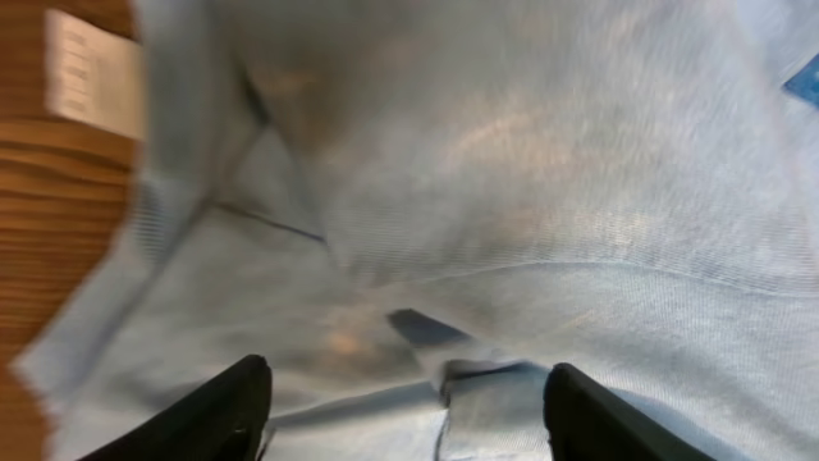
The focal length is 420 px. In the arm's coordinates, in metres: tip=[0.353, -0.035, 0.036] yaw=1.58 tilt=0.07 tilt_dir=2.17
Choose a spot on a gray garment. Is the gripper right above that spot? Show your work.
Gray garment: at (518, 168)
Going straight down, the gripper lands at: (401, 292)
Gap right in the picture ≈ 0.033 m
Gap up in the picture ≈ 0.039 m
Picture right, in the arm's axes = (cos(yaw), sin(yaw)) = (cos(1.58), sin(1.58)) = (-0.009, 1.000)
Picture up, in the arm's axes = (-sin(yaw), cos(yaw)) = (-1.000, -0.009)
Move = gap right * picture right + gap up * picture up = 0.033 * (-0.009, 1.000) + 0.039 * (-1.000, -0.009) = (-0.039, 0.033) m
New position = tip + move = (0.353, -0.035) + (-0.039, 0.033) = (0.314, -0.002) m
Distance to move = sqrt((-0.039)^2 + 0.033^2) = 0.051 m
Lined up (within 0.02 m)? 0.051 >= 0.02, so no
